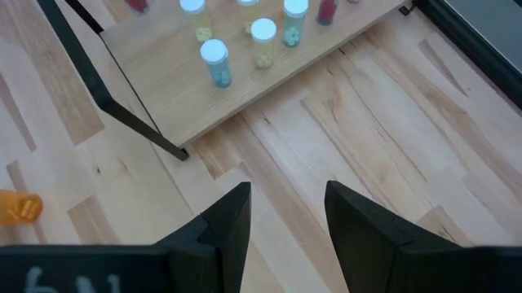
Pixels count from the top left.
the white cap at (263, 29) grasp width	2.6 cm
